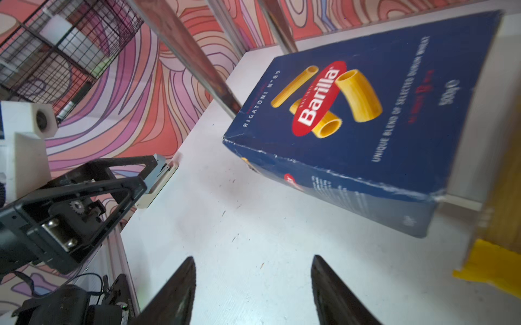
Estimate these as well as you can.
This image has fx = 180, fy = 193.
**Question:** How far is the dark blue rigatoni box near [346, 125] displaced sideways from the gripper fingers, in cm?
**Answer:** 7.7 cm right

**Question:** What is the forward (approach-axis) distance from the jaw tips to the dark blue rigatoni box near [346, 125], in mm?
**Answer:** 76 mm

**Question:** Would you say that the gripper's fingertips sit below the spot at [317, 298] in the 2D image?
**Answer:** no

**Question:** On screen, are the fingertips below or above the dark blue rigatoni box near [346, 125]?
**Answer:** below

